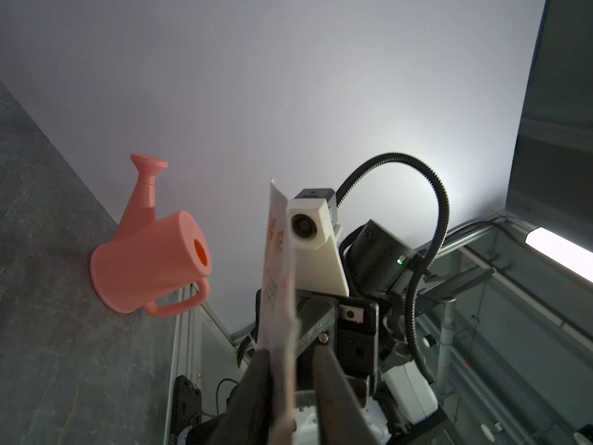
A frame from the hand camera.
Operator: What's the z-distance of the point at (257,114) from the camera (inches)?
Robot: 17.5 inches
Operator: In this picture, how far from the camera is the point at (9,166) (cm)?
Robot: 24.1 centimeters
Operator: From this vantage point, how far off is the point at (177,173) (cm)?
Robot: 43.8 centimeters
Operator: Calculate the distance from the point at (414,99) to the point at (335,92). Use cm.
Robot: 18.6 centimeters
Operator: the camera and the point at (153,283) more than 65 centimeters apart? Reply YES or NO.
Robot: NO
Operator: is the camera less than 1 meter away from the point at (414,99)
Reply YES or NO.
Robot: YES
